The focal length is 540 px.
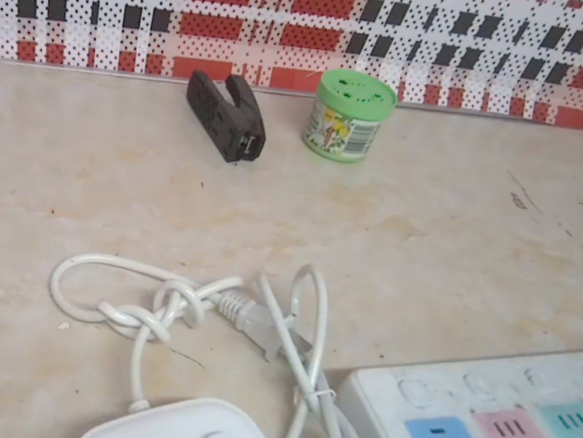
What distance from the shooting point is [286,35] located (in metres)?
0.662

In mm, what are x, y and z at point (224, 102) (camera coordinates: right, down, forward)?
(-62, -93, 498)

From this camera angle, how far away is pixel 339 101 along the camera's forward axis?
520 millimetres

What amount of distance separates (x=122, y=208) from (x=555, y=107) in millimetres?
608

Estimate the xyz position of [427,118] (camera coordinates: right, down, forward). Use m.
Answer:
(0.130, -0.093, 0.676)

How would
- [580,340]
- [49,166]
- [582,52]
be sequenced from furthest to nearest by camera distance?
1. [582,52]
2. [580,340]
3. [49,166]

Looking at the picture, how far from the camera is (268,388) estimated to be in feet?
1.049

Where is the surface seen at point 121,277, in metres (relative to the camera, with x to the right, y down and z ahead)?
(-0.109, 0.034, 0.343)

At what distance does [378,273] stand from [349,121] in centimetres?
14.3

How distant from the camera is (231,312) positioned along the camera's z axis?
340 mm

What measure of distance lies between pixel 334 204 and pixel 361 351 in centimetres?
14.9

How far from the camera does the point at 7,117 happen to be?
0.436 m

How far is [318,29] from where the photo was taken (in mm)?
672

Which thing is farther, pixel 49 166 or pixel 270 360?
pixel 49 166

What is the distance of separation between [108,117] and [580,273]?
0.406 metres

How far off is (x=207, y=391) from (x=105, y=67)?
421 millimetres

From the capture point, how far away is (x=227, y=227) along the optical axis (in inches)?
16.55

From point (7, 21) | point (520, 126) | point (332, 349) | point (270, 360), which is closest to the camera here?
point (270, 360)

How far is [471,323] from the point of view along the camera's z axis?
1.412ft

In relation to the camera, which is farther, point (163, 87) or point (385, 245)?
point (163, 87)

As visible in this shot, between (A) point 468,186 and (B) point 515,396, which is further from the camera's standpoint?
(A) point 468,186

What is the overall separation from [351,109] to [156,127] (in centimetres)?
16.6

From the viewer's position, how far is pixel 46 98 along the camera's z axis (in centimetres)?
47.5
